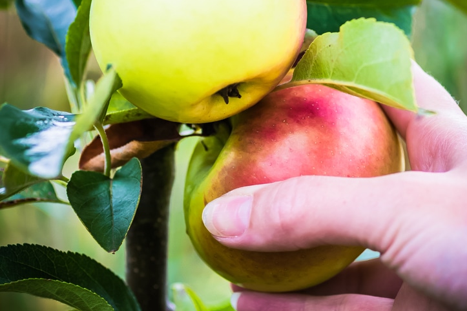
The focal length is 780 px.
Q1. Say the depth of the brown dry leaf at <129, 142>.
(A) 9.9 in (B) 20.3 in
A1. A

